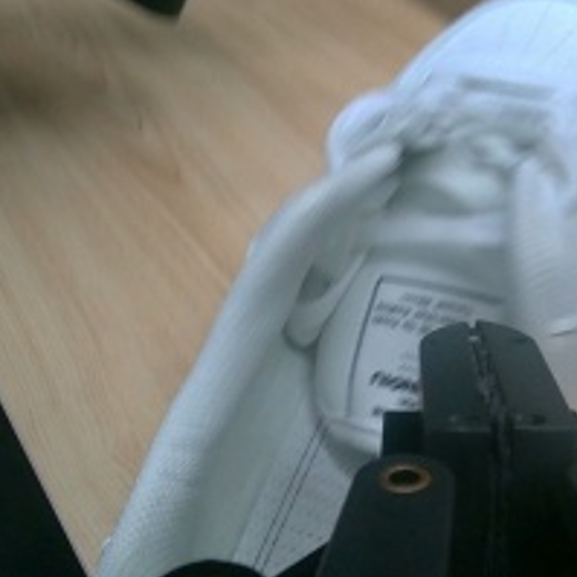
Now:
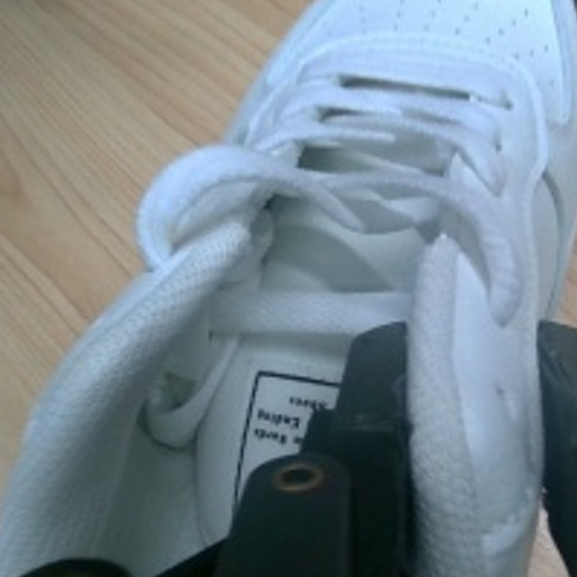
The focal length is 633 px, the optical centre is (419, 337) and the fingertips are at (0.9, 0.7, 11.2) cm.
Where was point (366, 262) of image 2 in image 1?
[469, 197]
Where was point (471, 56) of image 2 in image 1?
[555, 74]
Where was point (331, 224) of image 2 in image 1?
[447, 168]
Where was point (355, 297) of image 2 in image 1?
[460, 220]
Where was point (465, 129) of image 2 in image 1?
[546, 114]
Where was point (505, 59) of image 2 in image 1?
out of view
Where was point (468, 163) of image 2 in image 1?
[547, 137]
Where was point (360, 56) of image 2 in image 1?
[473, 68]
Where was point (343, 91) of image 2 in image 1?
[460, 89]
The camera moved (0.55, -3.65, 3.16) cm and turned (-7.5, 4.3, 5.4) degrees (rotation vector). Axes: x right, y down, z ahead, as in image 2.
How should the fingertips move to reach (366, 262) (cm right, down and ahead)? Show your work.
In image 1: (469, 197)
Lens distortion: small
With the camera's turn undone = (469, 197) rotated by (7.5, -4.3, -5.4) degrees = (405, 105)
Disparity in y = 105 - 262 = -157 px
Pixels from centre = 105 - 337 = -232 px
Depth = (focal length * move down - pixels from centre * move ahead) / disparity = (633 * (-3.65) - (-232) * 3.16) / (-157) = (-2310.45 - (-733.12)) / (-157) = -1577.33 / (-157) = 10.0 cm
Right of the camera = (x - centre x) * depth / focal length = (366 - 419) * 10.0 / 633 = -0.8 cm
Down from the camera = (y - centre y) * depth / focal length = (262 - 337) * 10.0 / 633 = -1.2 cm
From the fingertips = (right, down, depth) - fingertips = (-0.8, -1.2, 10.0) - (0.9, 0.7, 11.2) = (-1.7, -1.9, -1.2) cm
Is that point where the fingertips would close? no
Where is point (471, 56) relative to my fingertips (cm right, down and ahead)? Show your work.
In image 1: (555, 74)
Lens distortion: small
With the camera's turn undone = (555, 74) rotated by (7.5, -4.3, -5.4) degrees = (483, -36)
Disparity in y = -36 - 56 = -92 px
Pixels from centre = -36 - 337 = -373 px
Depth = (focal length * move down - pixels from centre * move ahead) / disparity = (633 * (-3.65) - (-373) * 3.16) / (-92) = (-2310.45 - (-1178.68)) / (-92) = -1131.77 / (-92) = 12.3 cm
Right of the camera = (x - centre x) * depth / focal length = (471 - 419) * 12.3 / 633 = 1.0 cm
Down from the camera = (y - centre y) * depth / focal length = (56 - 337) * 12.3 / 633 = -5.5 cm
From the fingertips = (right, down, depth) - fingertips = (1.0, -5.5, 12.3) - (0.9, 0.7, 11.2) = (0.1, -6.2, 1.1) cm
Is that point where the fingertips would close? no
